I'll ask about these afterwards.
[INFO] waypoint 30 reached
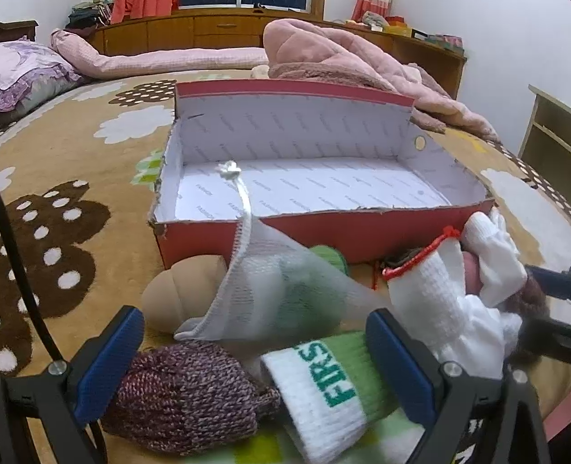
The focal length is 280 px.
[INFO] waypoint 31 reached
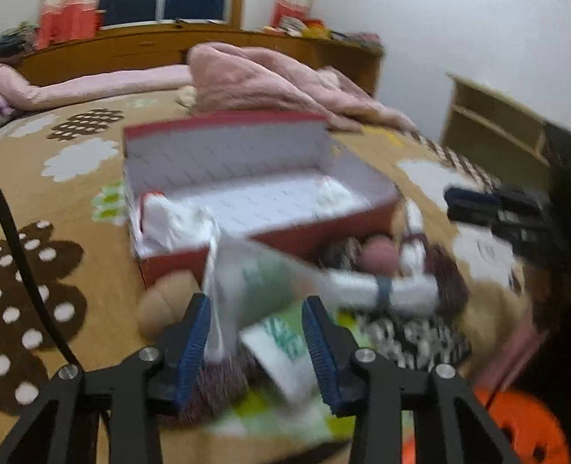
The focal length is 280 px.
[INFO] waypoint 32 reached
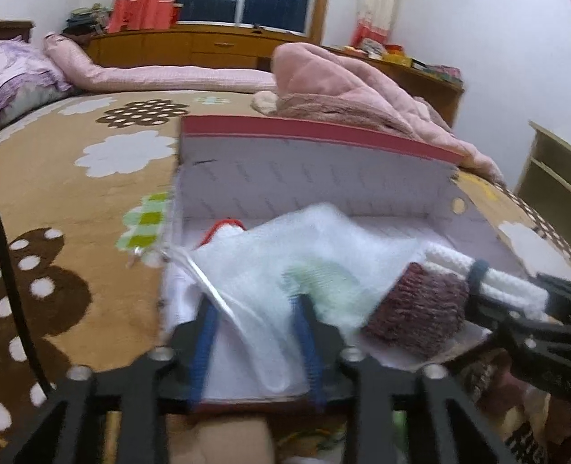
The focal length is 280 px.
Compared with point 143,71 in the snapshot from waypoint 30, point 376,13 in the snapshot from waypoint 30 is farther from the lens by 46in.
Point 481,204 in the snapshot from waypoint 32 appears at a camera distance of 17in.
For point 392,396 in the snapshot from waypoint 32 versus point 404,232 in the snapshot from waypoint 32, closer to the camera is point 392,396 in the snapshot from waypoint 32.
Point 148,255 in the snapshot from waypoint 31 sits 7in from the camera.
